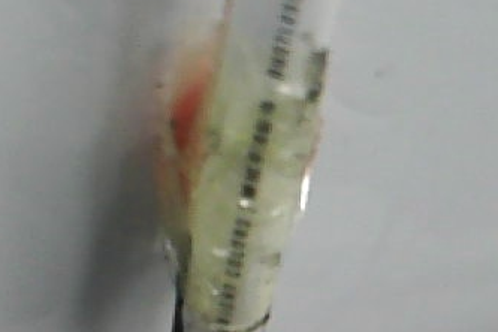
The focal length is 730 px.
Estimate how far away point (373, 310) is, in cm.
16.5
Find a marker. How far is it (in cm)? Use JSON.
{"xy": [240, 144], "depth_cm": 9.1}
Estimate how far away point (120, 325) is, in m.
0.129
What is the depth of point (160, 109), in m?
0.111
